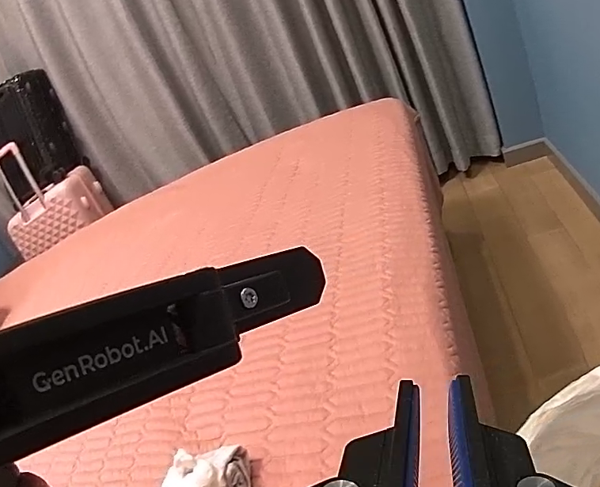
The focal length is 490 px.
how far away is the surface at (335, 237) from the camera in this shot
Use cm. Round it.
72
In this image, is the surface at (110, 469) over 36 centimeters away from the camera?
Yes.
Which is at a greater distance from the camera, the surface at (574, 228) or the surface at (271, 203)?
surface at (574, 228)
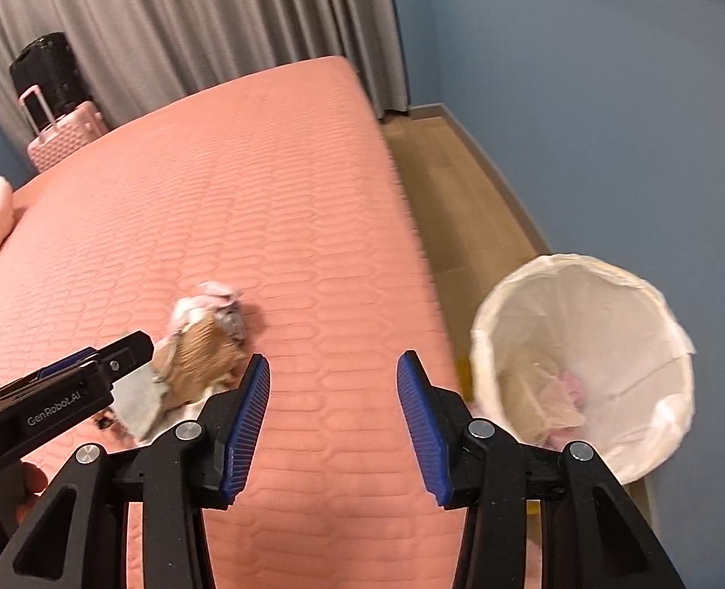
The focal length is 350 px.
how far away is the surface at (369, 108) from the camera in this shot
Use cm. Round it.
66
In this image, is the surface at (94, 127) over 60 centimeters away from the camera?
Yes.
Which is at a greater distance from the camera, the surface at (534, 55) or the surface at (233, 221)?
surface at (534, 55)
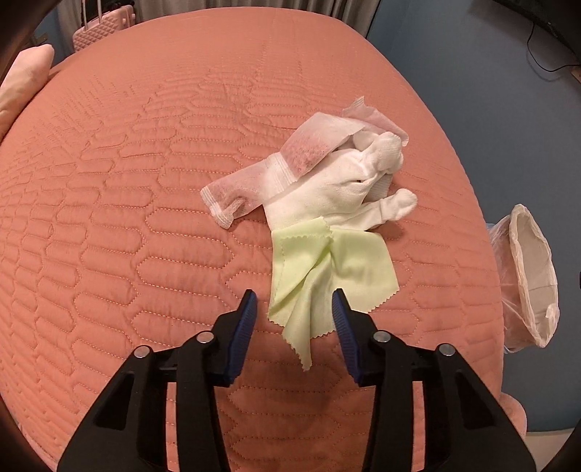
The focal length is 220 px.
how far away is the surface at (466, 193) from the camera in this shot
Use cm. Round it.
21
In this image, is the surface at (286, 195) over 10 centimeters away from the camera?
Yes.
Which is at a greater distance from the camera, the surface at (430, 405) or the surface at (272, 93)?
surface at (272, 93)
